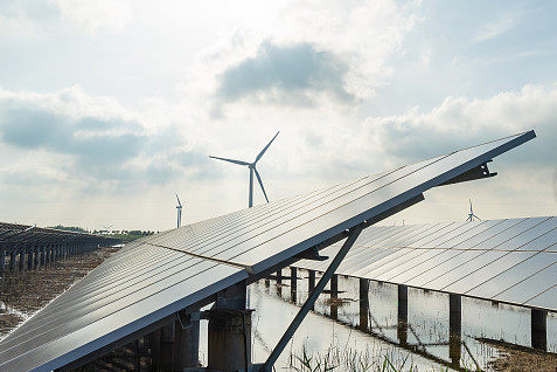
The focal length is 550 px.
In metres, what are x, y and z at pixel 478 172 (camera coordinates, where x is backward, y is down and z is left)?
(-6.52, -0.16, -2.48)

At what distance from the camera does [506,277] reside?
1620cm

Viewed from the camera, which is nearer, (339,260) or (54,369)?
(54,369)

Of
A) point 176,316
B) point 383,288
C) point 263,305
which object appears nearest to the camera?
point 176,316

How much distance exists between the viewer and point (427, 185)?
5.81 metres

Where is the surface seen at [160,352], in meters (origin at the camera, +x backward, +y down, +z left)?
(-12.21, 3.60, 2.50)

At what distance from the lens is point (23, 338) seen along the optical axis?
717 centimetres

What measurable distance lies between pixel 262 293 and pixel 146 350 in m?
19.9

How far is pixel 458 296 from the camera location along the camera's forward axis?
58.5ft

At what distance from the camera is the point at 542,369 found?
1184 cm

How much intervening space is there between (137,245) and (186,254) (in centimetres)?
2542

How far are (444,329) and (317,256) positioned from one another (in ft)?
50.1

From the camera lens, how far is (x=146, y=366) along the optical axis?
13.9 metres

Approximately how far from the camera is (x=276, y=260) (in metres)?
4.98

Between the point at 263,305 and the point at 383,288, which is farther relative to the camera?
the point at 383,288

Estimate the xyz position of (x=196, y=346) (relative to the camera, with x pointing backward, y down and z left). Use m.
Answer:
(-11.43, 3.28, 1.62)

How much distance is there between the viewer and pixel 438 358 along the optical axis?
14197mm

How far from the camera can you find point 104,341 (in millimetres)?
4252

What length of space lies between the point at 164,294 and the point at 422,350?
38.9 feet

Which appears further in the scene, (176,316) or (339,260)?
(339,260)

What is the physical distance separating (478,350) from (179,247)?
8.75 metres

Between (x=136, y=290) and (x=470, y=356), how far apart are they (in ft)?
35.0

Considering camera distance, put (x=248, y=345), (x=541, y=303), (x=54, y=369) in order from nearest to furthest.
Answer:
1. (x=54, y=369)
2. (x=248, y=345)
3. (x=541, y=303)
